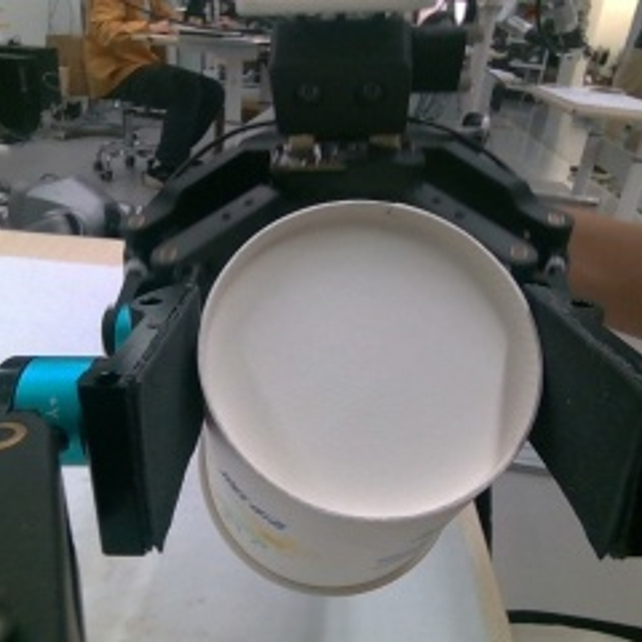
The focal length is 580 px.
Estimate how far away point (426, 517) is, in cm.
8.0
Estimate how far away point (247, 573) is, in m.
0.259
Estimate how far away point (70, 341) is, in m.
0.421
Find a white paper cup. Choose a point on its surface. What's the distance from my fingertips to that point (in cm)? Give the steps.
Where the fingertips would meet: pixel (357, 359), depth ≈ 11.4 cm
White paper cup: pixel (367, 343), depth ≈ 9.3 cm
Ahead = object depth - fingertip depth = 9.3 - 11.4 = -2.1 cm
Right of the fingertips ≈ 0.0 cm
Down from the fingertips ≈ -0.4 cm
Distance = sqrt(ahead^2 + right^2 + down^2) = sqrt((-2.1)^2 + 0.0^2 + (-0.4)^2) = 2.1 cm
